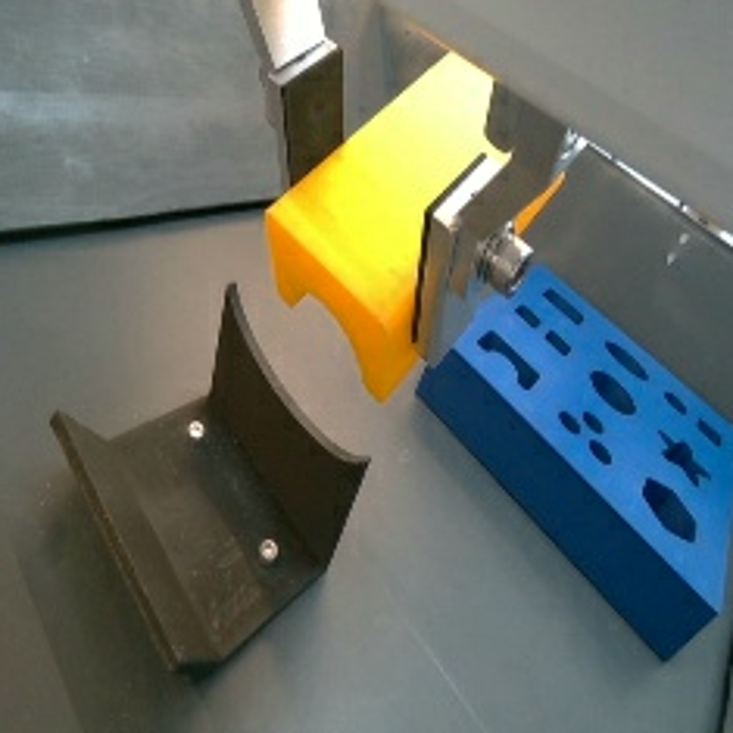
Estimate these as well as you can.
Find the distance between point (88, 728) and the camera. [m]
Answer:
0.203 m or so.
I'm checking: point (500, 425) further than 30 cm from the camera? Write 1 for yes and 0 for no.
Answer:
1
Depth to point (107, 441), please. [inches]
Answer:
Roughly 10.9 in.
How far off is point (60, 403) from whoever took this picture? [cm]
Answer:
The depth is 28.8 cm.
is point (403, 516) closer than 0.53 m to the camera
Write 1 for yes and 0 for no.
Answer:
1
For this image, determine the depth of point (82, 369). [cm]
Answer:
It's about 30.8 cm away.
